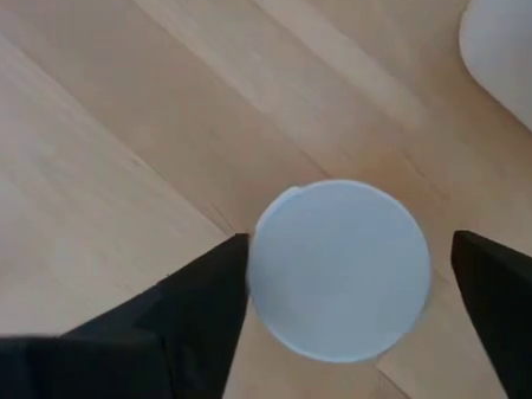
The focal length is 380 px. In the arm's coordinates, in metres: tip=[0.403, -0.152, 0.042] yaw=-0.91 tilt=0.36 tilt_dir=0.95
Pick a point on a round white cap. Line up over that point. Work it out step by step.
Round white cap: pixel (339, 270)
Spot straight below the gripper: (353, 249)
Error right in the image ≈ -0.003 m
Error up in the image ≈ -0.002 m
Image right, in the arm's axes = (cos(yaw), sin(yaw)) = (cos(-0.91), sin(-0.91)) = (0.614, -0.790)
Image up, in the arm's axes = (-sin(yaw), cos(yaw)) = (0.790, 0.614)
Move = error right * image right + error up * image up = -0.003 * (0.614, -0.790) + (-0.002) * (0.790, 0.614) = (-0.003, 0.001) m
New position = tip + move = (0.403, -0.152) + (-0.003, 0.001) = (0.400, -0.151) m
Length of the move = sqrt((-0.003)^2 + 0.001^2) = 0.003 m
Lined up to begin with (within 0.02 m)? 0.003 < 0.02, so yes
